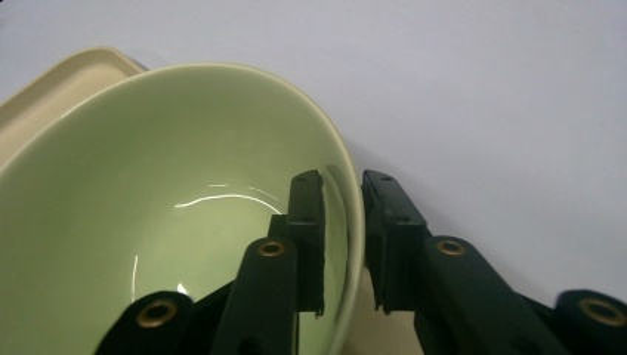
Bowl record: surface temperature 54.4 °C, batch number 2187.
**Camera-to-beige tray @ [45, 82] range?**
21.9 centimetres

**Distance of point [493, 301] from the lens?**
5.3 centimetres

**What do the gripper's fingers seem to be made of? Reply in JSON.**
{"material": "plastic"}

**Is the separation between the pale green bowl @ [148, 222] and the camera under 10 centimetres? Return a boolean.**
false

**Less than 34 centimetres from the camera: is that where point [36, 105] is? Return a boolean.**
true

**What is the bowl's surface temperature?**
The bowl's surface temperature is 54.4 °C.

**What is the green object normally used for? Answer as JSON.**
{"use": "holding food"}

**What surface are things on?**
They are on a plain, whitish surface.

